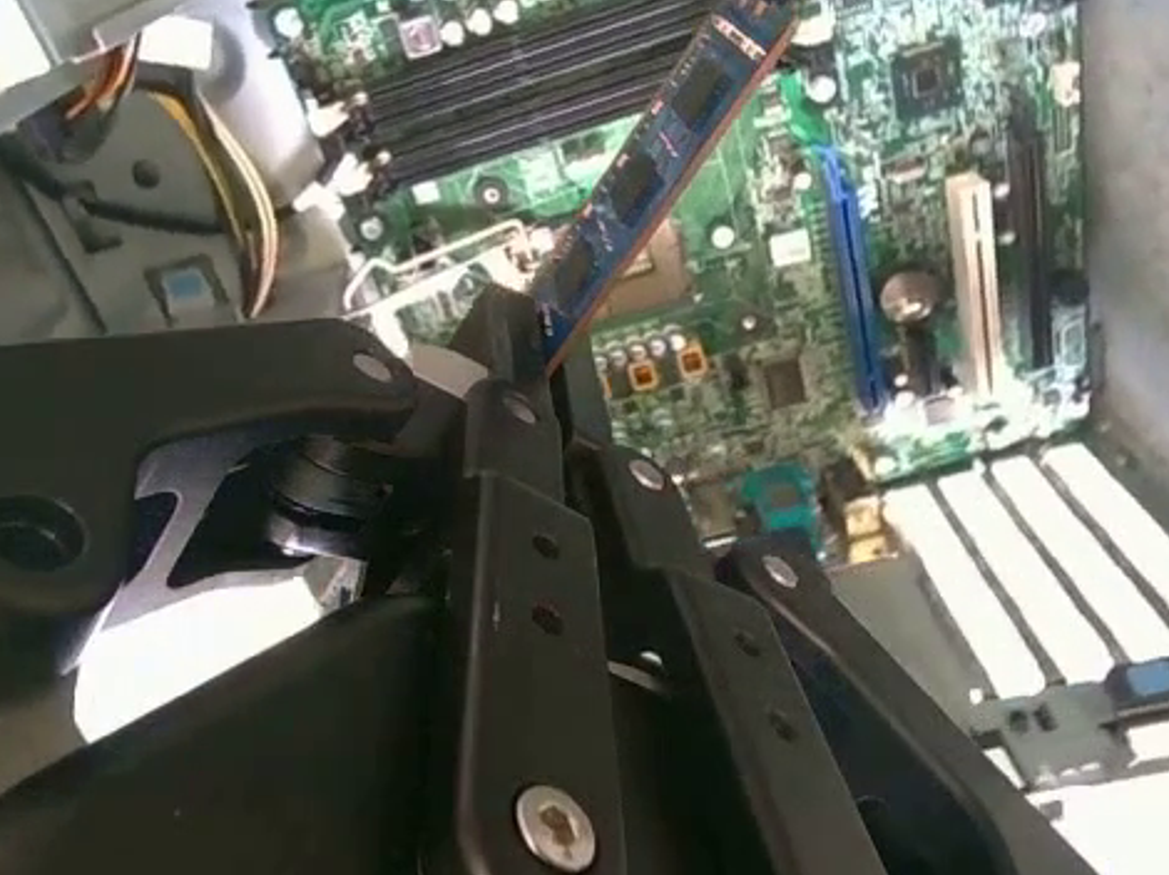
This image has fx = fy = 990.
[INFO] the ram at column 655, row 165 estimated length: 5.3 cm.
